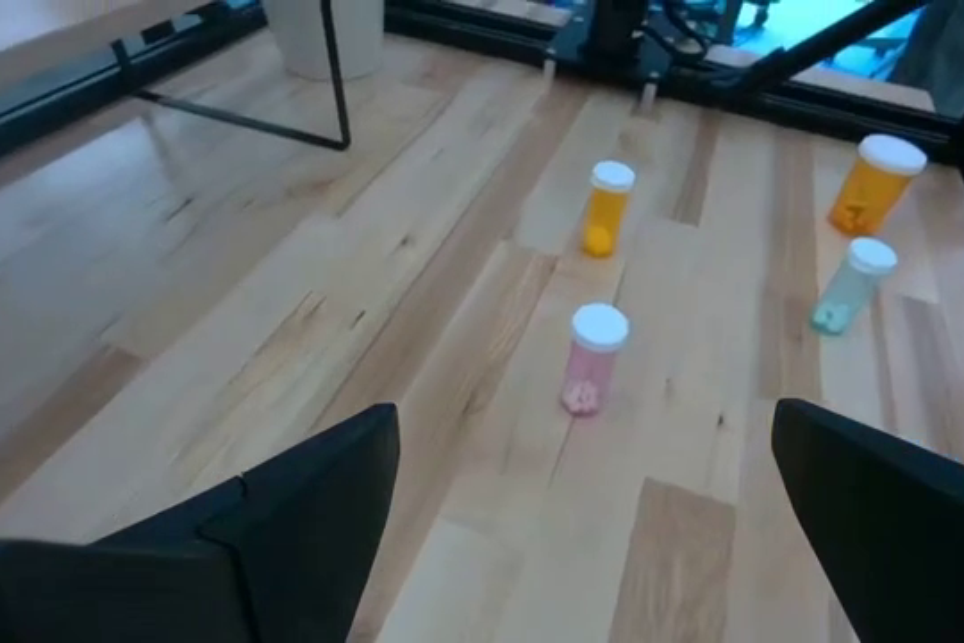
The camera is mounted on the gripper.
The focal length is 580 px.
Prompt: For someone facing the camera, would it be right to tell them the small orange bottle seen at x=607, y=208 is on their right compared to the green bottle seen at x=848, y=284? Format: JSON
Response: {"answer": "yes"}

Prompt: In a list sorted by decreasing x-coordinate, would an object exactly at the image centre come after or before the larger orange bottle seen at x=877, y=183? Format: JSON
Response: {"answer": "after"}

Prompt: If objects were handed over in order from the top of the image to the bottom, which of the larger orange bottle seen at x=877, y=183 or the pink bottle seen at x=595, y=358 would be handed over last? Format: JSON
Response: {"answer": "the pink bottle"}

Prompt: After mirroring the image top-to-bottom, on which side of the gripper, right or left, would the larger orange bottle seen at x=877, y=183 sit? Format: JSON
Response: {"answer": "right"}

Prompt: To decrease the gap between the green bottle seen at x=848, y=284 and the pink bottle seen at x=595, y=358 by moving only the green bottle seen at x=848, y=284, do I sweep it left or right in the image? Format: JSON
Response: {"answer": "left"}

Prompt: With two side-by-side cameras at this spot, which would have the bigger pixel offset between views: the larger orange bottle seen at x=877, y=183 or the pink bottle seen at x=595, y=358? Format: JSON
Response: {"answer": "the pink bottle"}

